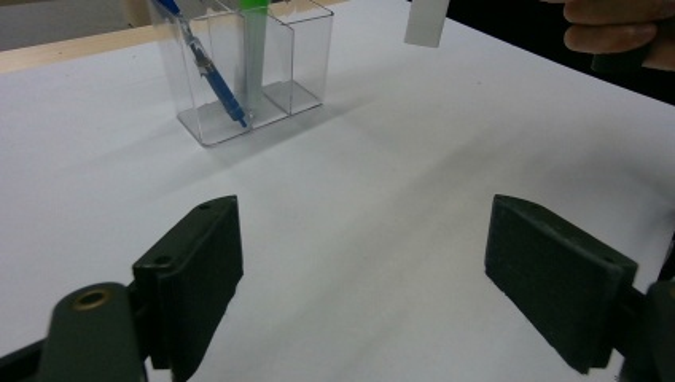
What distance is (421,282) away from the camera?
0.217 metres

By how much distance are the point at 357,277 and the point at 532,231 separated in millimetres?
144

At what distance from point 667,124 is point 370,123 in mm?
363

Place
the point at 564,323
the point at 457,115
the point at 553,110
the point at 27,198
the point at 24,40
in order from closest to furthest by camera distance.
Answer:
the point at 564,323 < the point at 27,198 < the point at 457,115 < the point at 553,110 < the point at 24,40

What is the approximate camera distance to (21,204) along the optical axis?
8.77 inches

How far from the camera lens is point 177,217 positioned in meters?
0.230

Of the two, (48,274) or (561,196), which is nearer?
(48,274)

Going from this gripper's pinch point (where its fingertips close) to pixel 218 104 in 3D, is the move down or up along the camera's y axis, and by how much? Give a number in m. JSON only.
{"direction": "up", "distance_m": 0.073}

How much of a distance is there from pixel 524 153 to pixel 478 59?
20.1 centimetres

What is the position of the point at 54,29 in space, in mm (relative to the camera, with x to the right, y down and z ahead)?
(-1490, -853, 1810)

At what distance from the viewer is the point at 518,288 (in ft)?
0.284

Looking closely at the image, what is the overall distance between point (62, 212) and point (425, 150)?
0.911 ft

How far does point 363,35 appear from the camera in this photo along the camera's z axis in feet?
1.568

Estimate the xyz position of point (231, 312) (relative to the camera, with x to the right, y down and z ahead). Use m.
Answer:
(-0.058, 0.067, 0.190)

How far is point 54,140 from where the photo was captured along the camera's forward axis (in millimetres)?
266

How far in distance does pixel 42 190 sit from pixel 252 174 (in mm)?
140

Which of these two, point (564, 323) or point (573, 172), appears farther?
point (573, 172)

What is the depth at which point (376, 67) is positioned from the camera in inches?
16.39

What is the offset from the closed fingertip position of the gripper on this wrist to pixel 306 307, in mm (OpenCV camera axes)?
(-27, 59, 83)

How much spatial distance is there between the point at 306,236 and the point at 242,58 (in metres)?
0.136

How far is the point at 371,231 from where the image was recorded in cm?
24.1

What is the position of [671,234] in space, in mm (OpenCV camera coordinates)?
(266, 35, 273)

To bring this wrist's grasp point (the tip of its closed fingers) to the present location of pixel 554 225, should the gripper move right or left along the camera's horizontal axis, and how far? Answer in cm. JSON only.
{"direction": "right", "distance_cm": 4.0}

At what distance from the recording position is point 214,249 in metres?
0.075

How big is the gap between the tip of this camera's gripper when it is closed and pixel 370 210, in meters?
0.141

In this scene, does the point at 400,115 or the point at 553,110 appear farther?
the point at 553,110

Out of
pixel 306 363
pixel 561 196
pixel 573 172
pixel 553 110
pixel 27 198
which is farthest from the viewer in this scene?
pixel 553 110
